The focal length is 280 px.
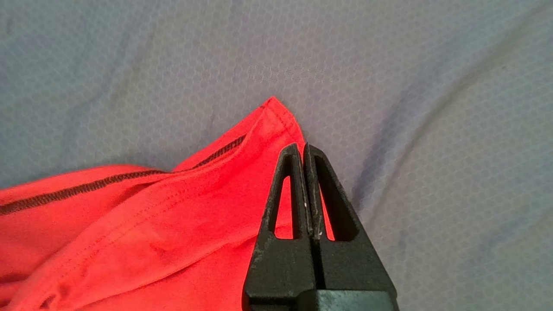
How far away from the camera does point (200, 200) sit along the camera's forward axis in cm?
22.3

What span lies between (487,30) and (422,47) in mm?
62

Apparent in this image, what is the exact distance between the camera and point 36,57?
0.779 ft

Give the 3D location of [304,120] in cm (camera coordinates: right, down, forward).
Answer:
(2.3, -3.1, 23.8)

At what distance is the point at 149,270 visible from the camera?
0.200 meters

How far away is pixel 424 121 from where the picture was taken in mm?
234

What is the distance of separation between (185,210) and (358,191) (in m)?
0.139

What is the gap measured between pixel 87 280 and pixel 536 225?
1.161 ft

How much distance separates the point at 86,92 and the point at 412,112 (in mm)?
281

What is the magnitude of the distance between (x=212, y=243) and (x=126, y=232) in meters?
0.064

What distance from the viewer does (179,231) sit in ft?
0.704

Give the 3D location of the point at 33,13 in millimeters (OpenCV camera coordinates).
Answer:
(-215, -126, 242)

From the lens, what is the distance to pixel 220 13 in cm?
24.4

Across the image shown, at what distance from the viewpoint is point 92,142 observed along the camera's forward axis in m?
0.234

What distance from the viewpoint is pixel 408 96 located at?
239 millimetres

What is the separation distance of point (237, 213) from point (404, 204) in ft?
0.446

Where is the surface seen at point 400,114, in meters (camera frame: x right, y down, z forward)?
(0.105, -0.036, 0.236)

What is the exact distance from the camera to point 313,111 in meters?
0.239
